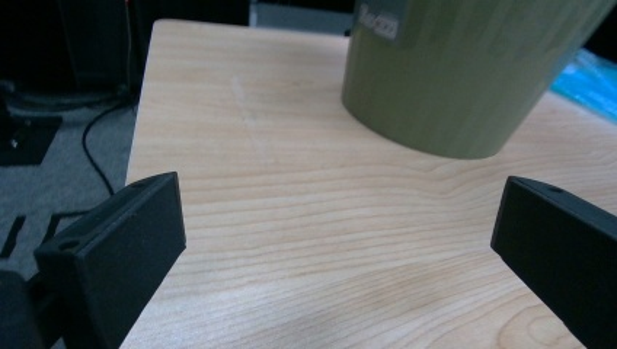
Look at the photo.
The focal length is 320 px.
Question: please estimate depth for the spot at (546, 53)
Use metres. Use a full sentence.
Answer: In this image, the depth of the spot at (546, 53) is roughly 0.206 m.

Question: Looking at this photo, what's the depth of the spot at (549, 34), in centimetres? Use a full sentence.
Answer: Looking through the camera, the spot at (549, 34) is about 19.7 cm away.

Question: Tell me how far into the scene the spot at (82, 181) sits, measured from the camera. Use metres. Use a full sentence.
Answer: The distance between the lens and the spot at (82, 181) is 0.990 m.

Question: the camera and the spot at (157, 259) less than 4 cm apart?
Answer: No.

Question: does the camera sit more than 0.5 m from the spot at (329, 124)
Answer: No.

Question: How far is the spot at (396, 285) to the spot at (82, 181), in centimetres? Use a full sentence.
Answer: The straight-line distance between the spot at (396, 285) and the spot at (82, 181) is 113.0 cm.

